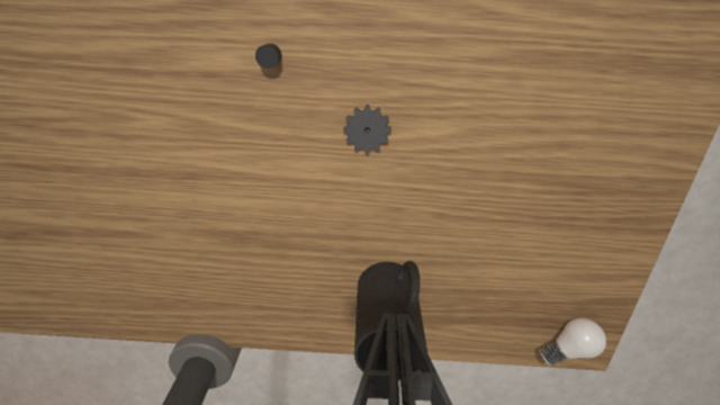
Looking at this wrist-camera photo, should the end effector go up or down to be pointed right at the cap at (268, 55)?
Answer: Nudge it up.
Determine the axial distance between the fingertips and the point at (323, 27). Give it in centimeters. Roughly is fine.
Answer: About 30 cm along the axis.
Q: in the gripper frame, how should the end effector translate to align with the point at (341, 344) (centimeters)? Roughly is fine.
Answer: 5 cm to the left and 31 cm down in the gripper's own frame.
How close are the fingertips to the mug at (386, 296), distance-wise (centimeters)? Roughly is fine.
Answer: Roughly 29 cm.
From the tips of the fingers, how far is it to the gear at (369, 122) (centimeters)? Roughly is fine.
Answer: 29 cm.
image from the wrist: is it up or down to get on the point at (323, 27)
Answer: It has to go up to point at the point at (323, 27).
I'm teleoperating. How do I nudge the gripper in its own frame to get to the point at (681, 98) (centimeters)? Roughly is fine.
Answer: Shift 30 cm to the right, 3 cm up and 30 cm forward.
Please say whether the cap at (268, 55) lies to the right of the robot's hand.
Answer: no
